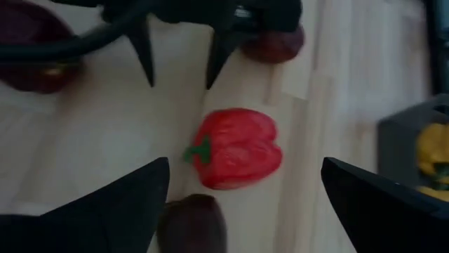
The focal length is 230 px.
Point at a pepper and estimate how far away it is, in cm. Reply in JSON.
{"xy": [235, 147], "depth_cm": 18.9}
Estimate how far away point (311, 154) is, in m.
0.296
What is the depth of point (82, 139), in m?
0.217
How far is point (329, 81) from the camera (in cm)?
33.6
